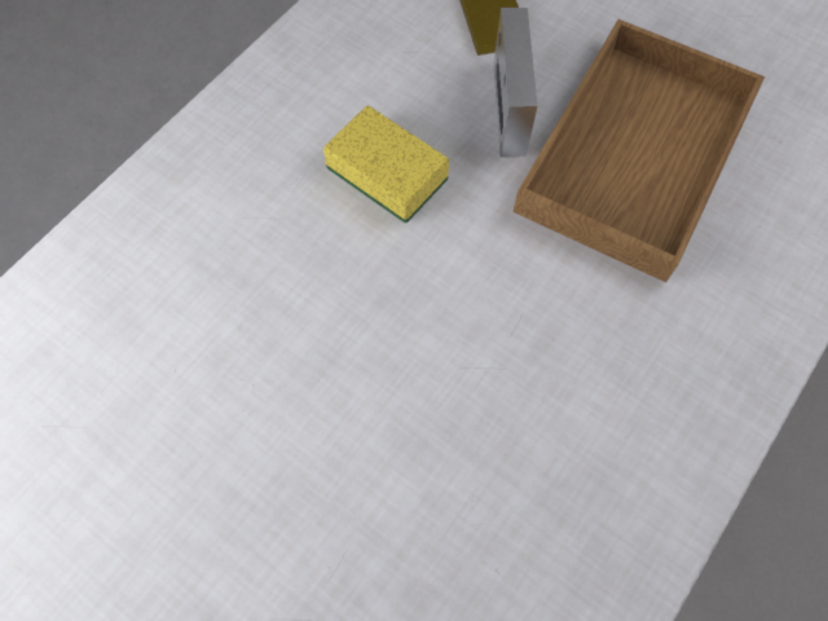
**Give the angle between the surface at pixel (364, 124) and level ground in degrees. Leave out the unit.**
0

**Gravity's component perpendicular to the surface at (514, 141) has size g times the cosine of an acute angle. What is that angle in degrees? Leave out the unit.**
90

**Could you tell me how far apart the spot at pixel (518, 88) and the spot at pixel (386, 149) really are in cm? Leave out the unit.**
13.0

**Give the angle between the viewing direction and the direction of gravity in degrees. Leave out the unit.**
24

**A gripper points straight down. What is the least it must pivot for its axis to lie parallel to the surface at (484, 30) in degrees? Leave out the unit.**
90

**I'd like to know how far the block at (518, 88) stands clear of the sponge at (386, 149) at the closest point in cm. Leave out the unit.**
5.7

